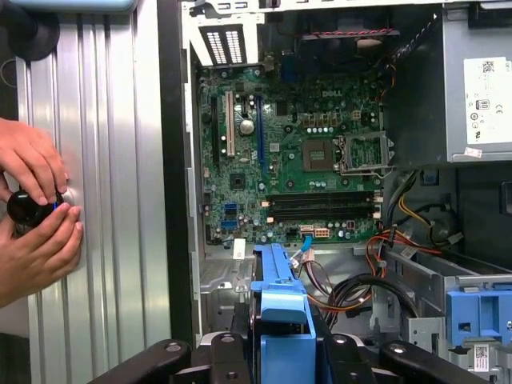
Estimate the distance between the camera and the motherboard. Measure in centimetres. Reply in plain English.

Approximately 43.0 cm.

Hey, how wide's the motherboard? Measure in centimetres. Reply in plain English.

Best guess: 24.8 cm.

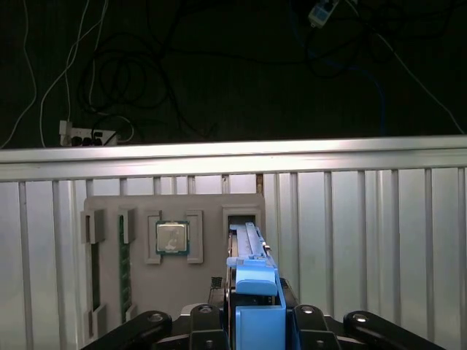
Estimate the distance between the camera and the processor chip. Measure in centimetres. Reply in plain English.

Approximately 31.7 cm.

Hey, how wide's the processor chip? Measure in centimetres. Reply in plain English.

Best guess: 3.5 cm.

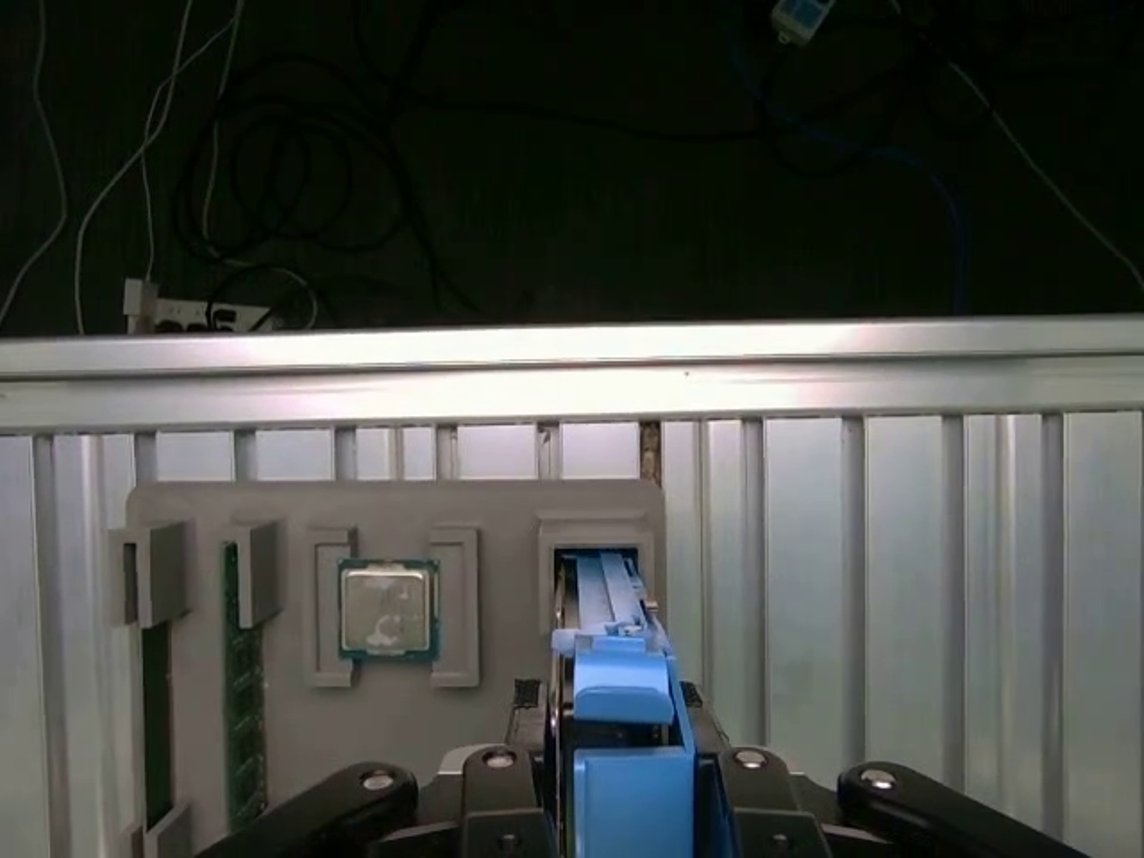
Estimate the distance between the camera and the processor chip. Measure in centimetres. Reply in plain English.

Approximately 25.8 cm.

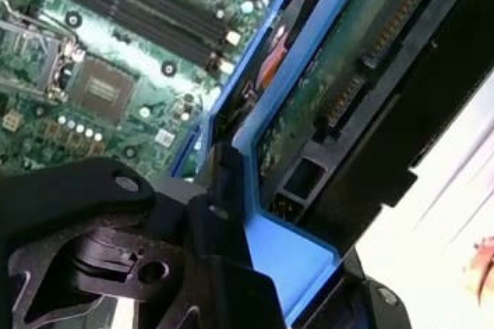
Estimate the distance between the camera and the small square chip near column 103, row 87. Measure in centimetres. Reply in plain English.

Approximately 41.3 cm.

